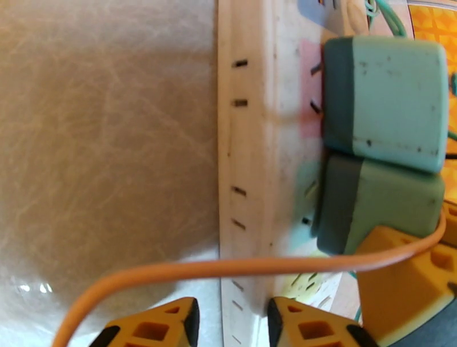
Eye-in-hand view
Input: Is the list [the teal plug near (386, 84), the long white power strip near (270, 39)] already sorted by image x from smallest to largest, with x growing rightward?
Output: no
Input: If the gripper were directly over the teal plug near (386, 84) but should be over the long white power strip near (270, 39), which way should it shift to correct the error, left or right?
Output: left
